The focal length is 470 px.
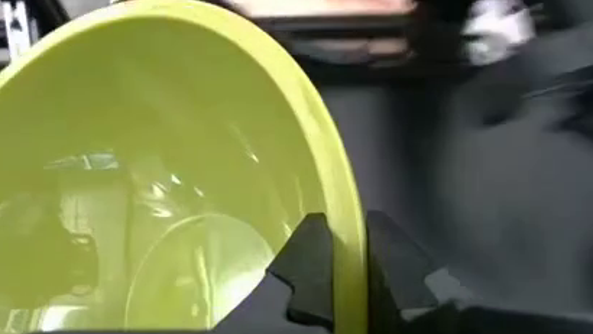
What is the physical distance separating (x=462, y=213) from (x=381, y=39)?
7.32 inches

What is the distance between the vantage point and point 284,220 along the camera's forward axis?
154mm

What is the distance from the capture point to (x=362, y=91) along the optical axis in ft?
1.496

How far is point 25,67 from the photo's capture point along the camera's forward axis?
0.160 meters

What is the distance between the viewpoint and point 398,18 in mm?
463

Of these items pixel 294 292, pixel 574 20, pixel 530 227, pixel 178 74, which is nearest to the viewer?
pixel 294 292

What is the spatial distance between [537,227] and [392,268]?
34.6cm

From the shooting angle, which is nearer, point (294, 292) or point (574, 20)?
point (294, 292)

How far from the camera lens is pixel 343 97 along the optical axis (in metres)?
0.455

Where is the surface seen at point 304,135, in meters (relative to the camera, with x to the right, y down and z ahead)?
(0.002, -0.007, 0.104)

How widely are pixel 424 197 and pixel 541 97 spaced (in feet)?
0.612

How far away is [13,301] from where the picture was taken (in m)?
0.176

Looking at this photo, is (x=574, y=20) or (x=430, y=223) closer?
(x=574, y=20)

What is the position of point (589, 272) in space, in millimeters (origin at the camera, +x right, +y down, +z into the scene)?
(215, 77, 354)

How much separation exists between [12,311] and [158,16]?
126 millimetres

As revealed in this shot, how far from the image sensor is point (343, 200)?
0.095m

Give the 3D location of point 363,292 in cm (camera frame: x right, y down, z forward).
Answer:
(1.0, 1.9, 7.1)

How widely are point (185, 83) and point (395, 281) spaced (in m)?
0.108

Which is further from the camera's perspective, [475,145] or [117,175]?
[475,145]

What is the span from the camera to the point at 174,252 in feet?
0.586

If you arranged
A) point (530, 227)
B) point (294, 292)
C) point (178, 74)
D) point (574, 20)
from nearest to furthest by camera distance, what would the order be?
1. point (294, 292)
2. point (178, 74)
3. point (574, 20)
4. point (530, 227)

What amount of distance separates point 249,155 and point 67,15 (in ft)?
1.101

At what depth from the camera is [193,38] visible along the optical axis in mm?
137
